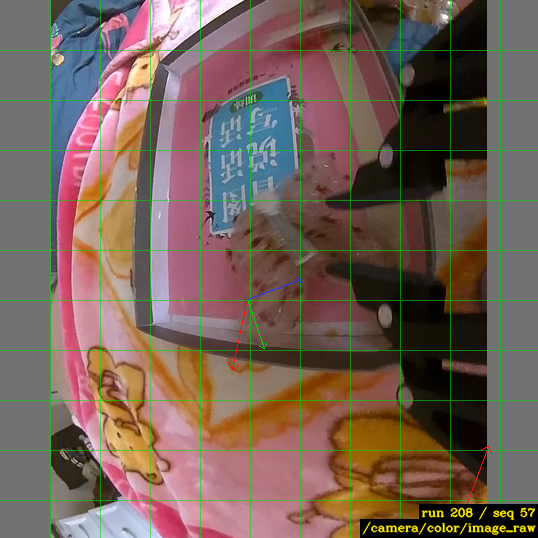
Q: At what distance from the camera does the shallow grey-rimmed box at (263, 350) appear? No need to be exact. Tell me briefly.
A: Roughly 157 mm from the viewpoint.
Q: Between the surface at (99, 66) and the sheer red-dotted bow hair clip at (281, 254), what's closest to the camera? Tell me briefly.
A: That's the sheer red-dotted bow hair clip at (281, 254).
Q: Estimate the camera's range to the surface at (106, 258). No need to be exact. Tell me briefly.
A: That's 341 mm.
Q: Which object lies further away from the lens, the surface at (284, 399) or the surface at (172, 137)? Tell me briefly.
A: The surface at (172, 137) is further.
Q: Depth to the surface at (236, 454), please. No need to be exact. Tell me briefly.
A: Looks like 199 mm.
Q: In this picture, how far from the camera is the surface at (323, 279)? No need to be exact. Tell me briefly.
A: It's about 164 mm away.
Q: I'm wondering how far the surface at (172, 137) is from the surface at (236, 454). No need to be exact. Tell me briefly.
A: Around 324 mm, point to point.
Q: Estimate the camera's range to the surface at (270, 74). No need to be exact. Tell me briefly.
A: It's 184 mm away.
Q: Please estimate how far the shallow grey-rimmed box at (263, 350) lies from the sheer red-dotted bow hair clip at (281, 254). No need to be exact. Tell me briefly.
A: 59 mm
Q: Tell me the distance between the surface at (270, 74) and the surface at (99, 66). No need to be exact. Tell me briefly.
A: Just about 447 mm.
